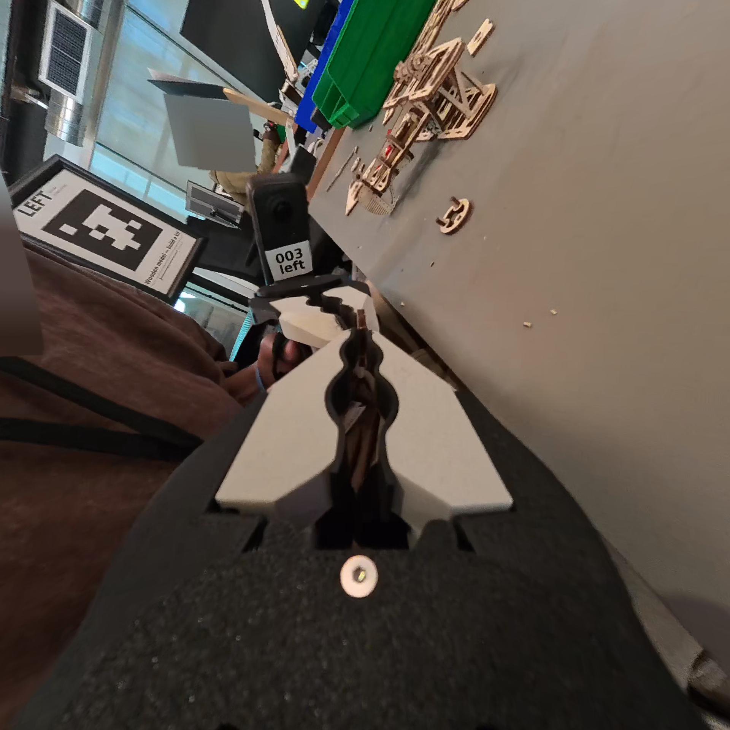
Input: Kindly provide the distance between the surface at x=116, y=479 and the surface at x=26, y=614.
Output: About 3.0 inches.
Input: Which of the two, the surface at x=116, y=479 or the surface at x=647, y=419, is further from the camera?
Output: The surface at x=116, y=479.
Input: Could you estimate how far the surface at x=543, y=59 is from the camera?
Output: About 7.8 inches.
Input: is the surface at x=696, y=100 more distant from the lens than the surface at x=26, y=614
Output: No.
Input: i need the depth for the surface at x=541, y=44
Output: About 8.1 inches.
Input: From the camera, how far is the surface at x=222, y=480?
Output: About 2.7 inches.
